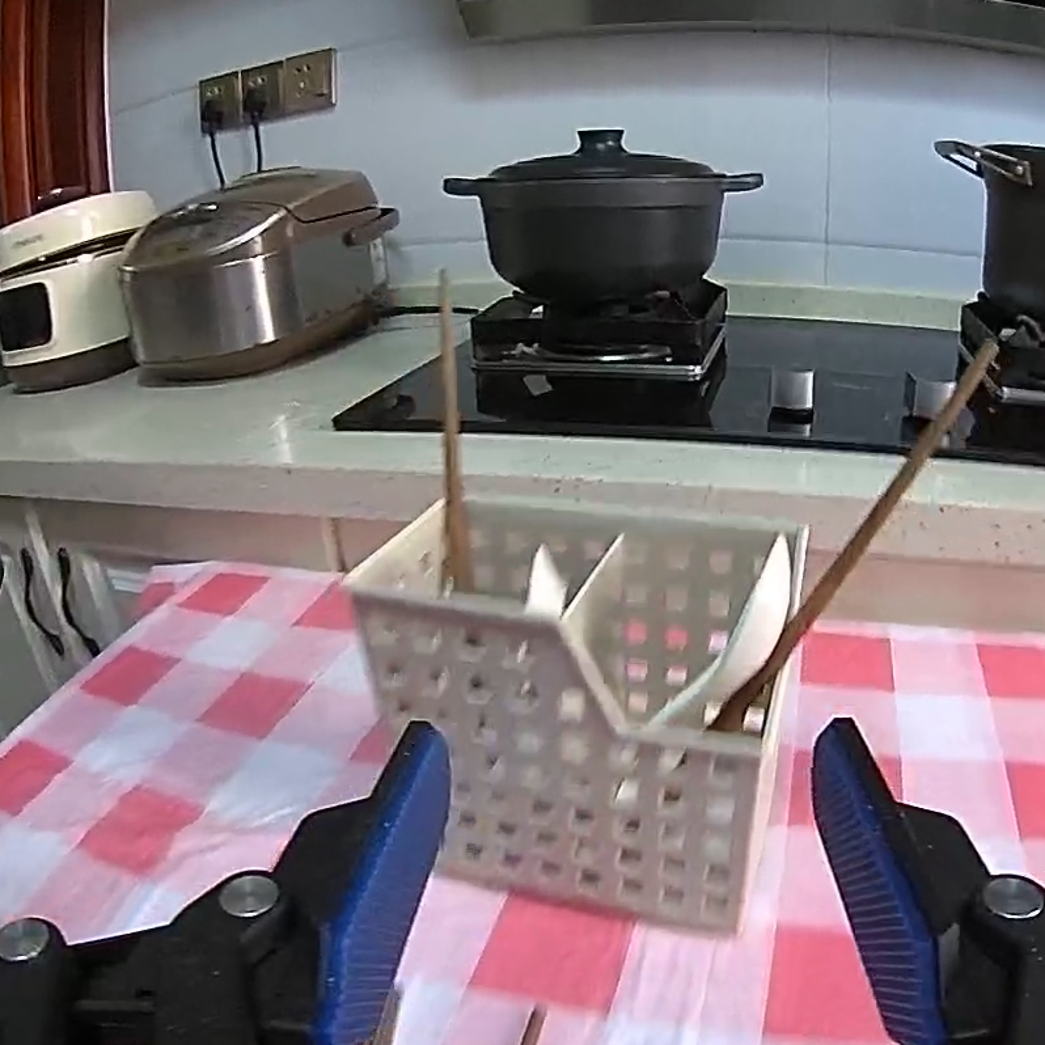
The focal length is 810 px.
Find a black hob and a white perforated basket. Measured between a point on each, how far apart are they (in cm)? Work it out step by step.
Black hob: pixel (861, 366), depth ≈ 72.6 cm
White perforated basket: pixel (570, 798), depth ≈ 28.0 cm
Offset in the image plane ≈ 35.1 cm
Depth offset = 72.6 − 28.0 = 44.6 cm
Distance = √(offset in the image plane² + depth offset²) = √(35.1² + 44.6²) = 56.8 cm
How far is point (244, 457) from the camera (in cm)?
56.0
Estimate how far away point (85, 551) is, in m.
0.660
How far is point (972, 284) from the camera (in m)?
0.940
